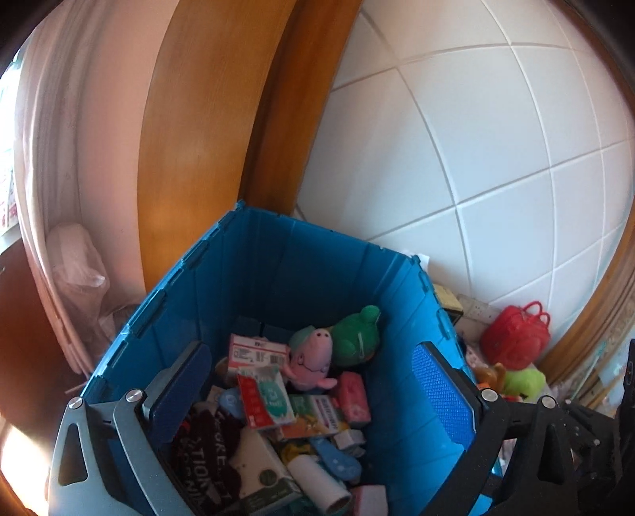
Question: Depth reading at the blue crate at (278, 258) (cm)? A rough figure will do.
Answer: 52

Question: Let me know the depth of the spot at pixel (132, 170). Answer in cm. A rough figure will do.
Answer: 57

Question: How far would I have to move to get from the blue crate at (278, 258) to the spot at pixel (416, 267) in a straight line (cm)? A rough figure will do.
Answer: 29

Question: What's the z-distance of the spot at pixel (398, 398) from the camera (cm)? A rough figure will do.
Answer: 36

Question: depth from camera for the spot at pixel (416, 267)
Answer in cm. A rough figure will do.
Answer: 47

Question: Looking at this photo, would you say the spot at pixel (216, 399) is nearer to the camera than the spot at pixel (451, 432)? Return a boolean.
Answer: False

